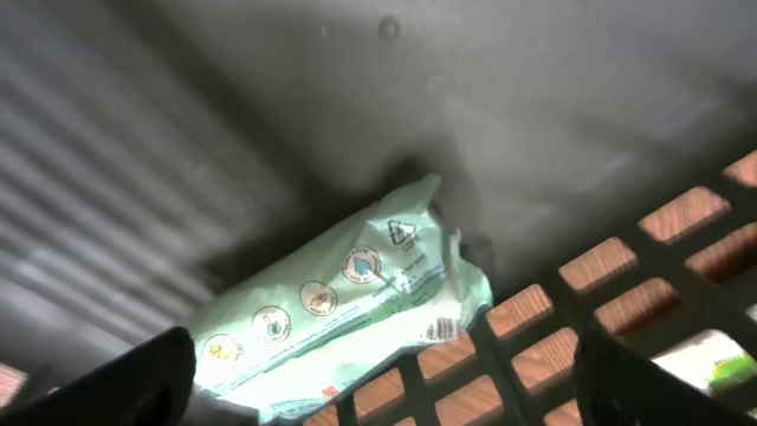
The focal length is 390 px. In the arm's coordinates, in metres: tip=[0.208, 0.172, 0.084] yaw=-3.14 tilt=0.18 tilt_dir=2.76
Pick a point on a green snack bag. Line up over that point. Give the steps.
Green snack bag: pixel (376, 291)
Going straight down, the gripper lands at: (359, 262)
Gap right in the picture ≈ 0.005 m
Gap up in the picture ≈ -0.009 m
Picture right, in the arm's axes = (cos(yaw), sin(yaw)) = (cos(-3.14), sin(-3.14)) = (-1.000, -0.002)
Picture up, in the arm's axes = (-sin(yaw), cos(yaw)) = (0.002, -1.000)
Move = gap right × picture right + gap up × picture up = 0.005 × (-1.000, -0.002) + (-0.009) × (0.002, -1.000) = (-0.005, 0.009) m
Goal = tip + move = (0.208, 0.172) + (-0.005, 0.009) = (0.203, 0.181) m
Length of the move = √((-0.005)² + 0.009²) = 0.010 m
Lined up already (within 0.02 m)? 0.010 < 0.02, so yes
